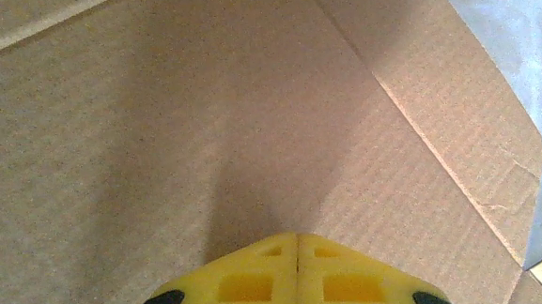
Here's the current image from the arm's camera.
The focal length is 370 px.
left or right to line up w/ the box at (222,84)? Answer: left
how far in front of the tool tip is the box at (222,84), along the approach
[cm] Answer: 2.8 cm
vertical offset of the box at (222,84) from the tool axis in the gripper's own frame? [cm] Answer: up: 3.5 cm
